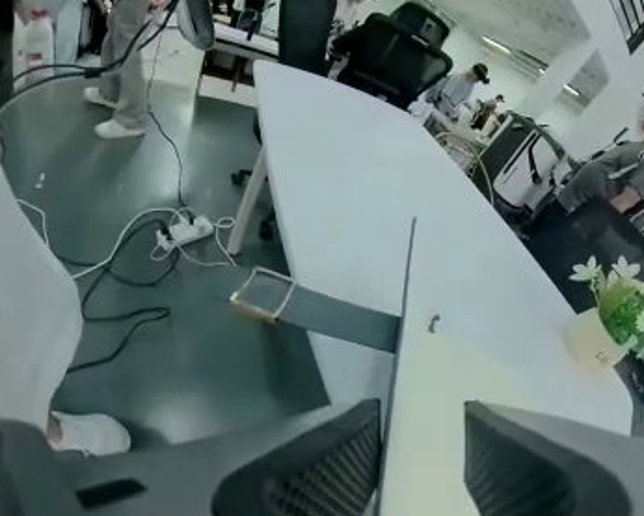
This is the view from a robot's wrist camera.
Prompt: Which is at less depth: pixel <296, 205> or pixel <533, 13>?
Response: Pixel <296, 205>.

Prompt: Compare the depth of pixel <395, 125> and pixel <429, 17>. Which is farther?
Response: Pixel <429, 17>.

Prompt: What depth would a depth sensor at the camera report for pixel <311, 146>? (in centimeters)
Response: 50.2 cm.

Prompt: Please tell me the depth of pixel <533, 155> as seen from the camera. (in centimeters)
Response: 227.3 cm.

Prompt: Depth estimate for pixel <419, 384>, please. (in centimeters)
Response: 24.4 cm.

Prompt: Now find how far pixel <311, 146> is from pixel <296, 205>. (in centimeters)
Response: 18.3 cm.

